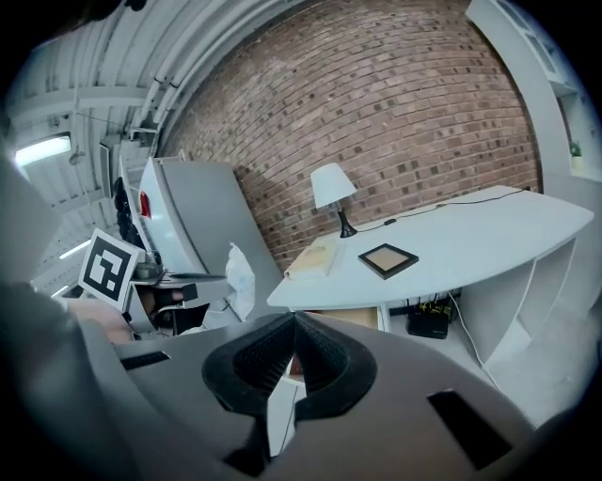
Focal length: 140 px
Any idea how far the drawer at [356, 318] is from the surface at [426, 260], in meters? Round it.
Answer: Just about 0.33 m.
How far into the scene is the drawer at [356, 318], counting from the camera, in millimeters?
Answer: 482 mm, roughly.
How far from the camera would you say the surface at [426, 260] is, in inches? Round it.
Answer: Looks like 11 in.
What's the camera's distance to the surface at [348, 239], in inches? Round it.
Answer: 26 in or so.
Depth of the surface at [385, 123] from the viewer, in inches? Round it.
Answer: About 21 in.
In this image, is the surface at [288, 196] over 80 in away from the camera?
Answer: nope
